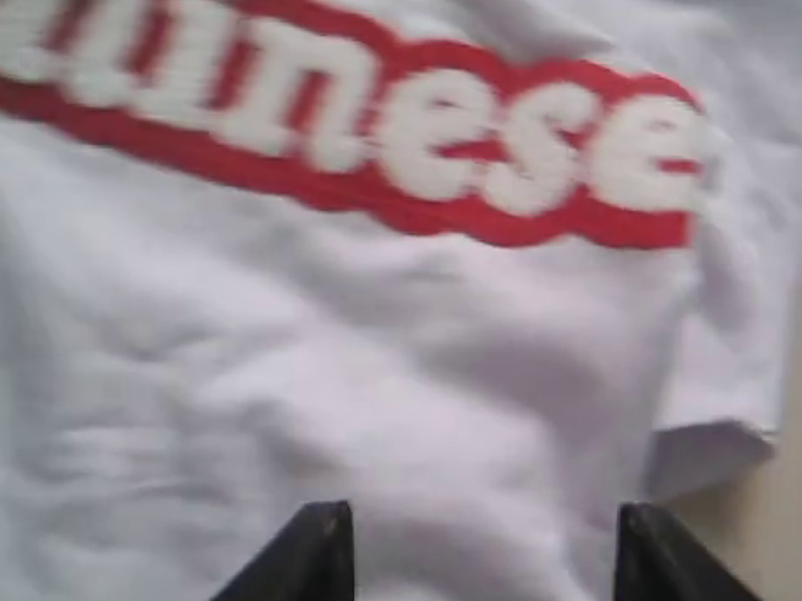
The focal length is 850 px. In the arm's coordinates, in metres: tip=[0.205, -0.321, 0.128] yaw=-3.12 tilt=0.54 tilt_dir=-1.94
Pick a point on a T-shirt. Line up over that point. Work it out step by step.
T-shirt: pixel (194, 360)
Where the gripper would land: (390, 509)
Gap right in the picture ≈ -0.054 m
Gap up in the picture ≈ 0.041 m
Picture right, in the arm's axes = (cos(yaw), sin(yaw)) = (cos(-3.12), sin(-3.12)) = (-1.000, -0.022)
Picture up, in the arm's axes = (-sin(yaw), cos(yaw)) = (0.022, -1.000)
Move = gap right * picture right + gap up * picture up = -0.054 * (-1.000, -0.022) + 0.041 * (0.022, -1.000) = (0.055, -0.040) m
Goal = tip + move = (0.205, -0.321) + (0.055, -0.040) = (0.260, -0.361) m
Length of the move = sqrt(0.055^2 + (-0.040)^2) = 0.068 m
Lined up before moving (within 0.02 m)? 0.068 >= 0.02, so no
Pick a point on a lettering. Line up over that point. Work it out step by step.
Lettering: pixel (401, 125)
Where the gripper would land: (390, 509)
Gap right in the picture ≈ 0.001 m
Gap up in the picture ≈ 0.114 m
Picture right, in the arm's axes = (cos(yaw), sin(yaw)) = (cos(-3.12), sin(-3.12)) = (-1.000, -0.022)
Picture up, in the arm's axes = (-sin(yaw), cos(yaw)) = (0.022, -1.000)
Move = gap right * picture right + gap up * picture up = 0.001 * (-1.000, -0.022) + 0.114 * (0.022, -1.000) = (0.002, -0.114) m
Goal = tip + move = (0.205, -0.321) + (0.002, -0.114) = (0.207, -0.435) m
Length of the move = sqrt(0.002^2 + (-0.114)^2) = 0.114 m
Lined up before moving (within 0.02 m)? 0.114 >= 0.02, so no
